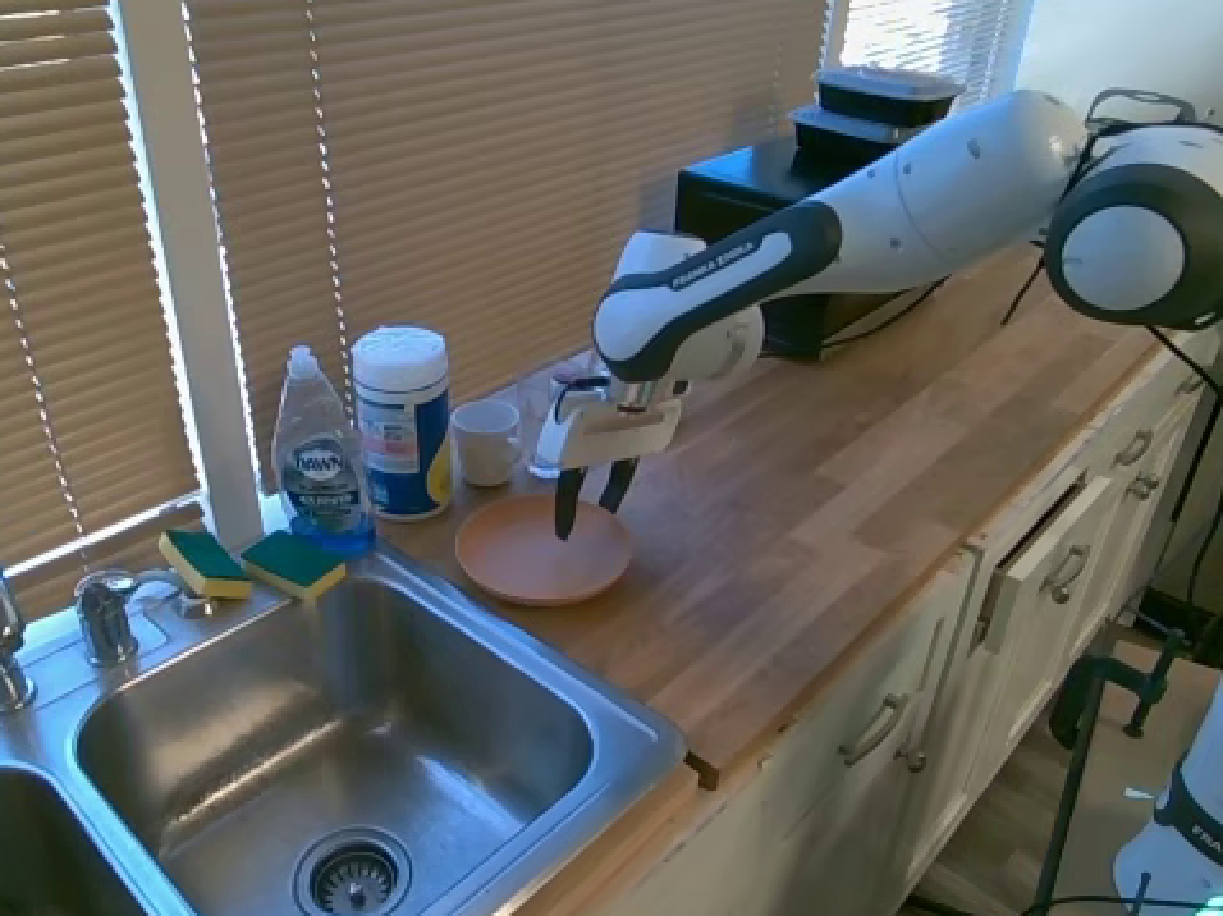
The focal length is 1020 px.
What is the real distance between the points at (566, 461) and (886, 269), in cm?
37.7
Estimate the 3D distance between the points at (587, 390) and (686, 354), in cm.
15.5
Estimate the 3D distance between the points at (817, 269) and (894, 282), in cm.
6.8
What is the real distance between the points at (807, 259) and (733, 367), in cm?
18.9
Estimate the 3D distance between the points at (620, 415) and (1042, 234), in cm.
45.1
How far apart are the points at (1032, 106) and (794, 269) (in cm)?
19.6
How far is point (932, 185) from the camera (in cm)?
76.3
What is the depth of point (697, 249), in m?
1.015
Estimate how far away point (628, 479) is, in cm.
117.4
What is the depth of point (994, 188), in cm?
73.8
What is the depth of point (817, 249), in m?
0.808
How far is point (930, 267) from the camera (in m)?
0.805
